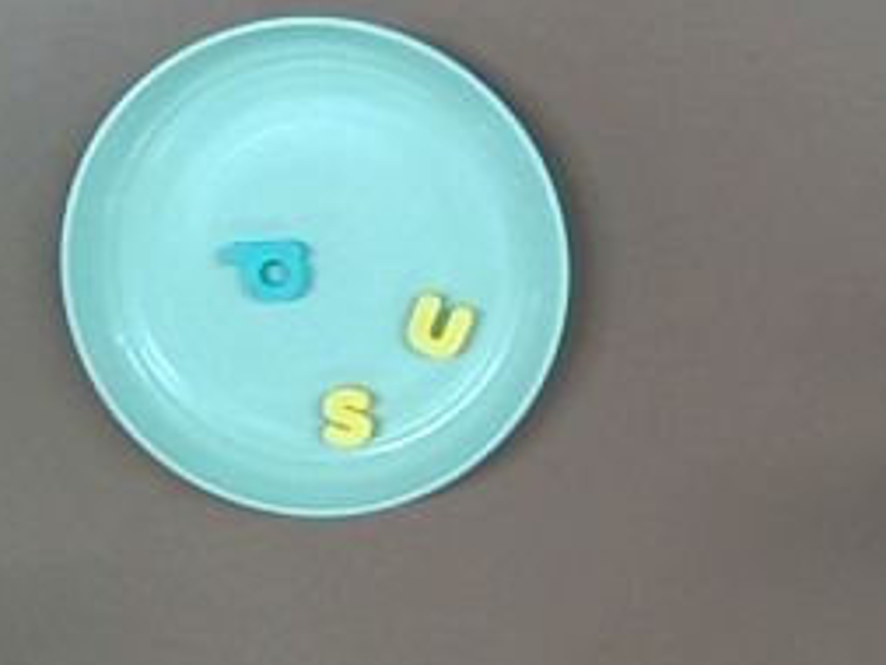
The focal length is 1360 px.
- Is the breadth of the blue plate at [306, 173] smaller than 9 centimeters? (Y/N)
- N
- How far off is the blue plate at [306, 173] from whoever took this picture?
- around 54.7 centimeters
